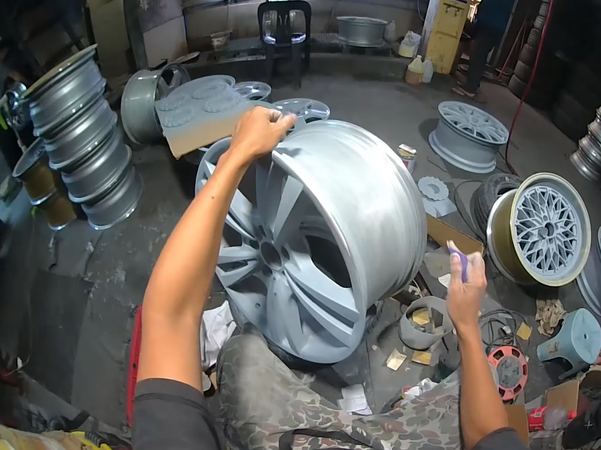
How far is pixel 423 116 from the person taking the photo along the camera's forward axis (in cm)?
181.4

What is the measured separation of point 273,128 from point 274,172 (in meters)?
0.073

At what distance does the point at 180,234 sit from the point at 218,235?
0.057 metres

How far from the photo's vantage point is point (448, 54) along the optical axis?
82.84 inches

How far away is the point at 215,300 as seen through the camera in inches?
39.14

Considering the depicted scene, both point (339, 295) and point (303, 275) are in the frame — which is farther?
point (303, 275)

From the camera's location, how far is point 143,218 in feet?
4.308

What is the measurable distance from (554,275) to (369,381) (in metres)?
0.857

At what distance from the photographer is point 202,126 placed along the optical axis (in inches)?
39.58

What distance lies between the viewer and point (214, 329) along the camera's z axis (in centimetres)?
92.1

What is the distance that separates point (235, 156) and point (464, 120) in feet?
5.156

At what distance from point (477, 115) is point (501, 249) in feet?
3.498

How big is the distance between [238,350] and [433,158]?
1491 mm

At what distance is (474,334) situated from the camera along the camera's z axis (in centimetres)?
36.2

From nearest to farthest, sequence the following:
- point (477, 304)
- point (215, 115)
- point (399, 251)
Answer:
point (477, 304) → point (399, 251) → point (215, 115)

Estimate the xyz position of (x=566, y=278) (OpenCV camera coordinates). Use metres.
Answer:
(1.084, 0.222, 0.710)

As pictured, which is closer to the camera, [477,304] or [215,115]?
[477,304]

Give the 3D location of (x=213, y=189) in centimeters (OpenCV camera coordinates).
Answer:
(-11.3, -4.5, 33.9)

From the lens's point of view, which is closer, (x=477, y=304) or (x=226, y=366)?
(x=477, y=304)

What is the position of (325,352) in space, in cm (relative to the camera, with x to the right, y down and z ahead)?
(4.7, 28.3, 56.1)

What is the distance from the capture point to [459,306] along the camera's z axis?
0.384 m

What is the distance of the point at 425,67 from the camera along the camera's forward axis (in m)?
2.138

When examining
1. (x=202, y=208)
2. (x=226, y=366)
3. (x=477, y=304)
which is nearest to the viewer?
(x=202, y=208)
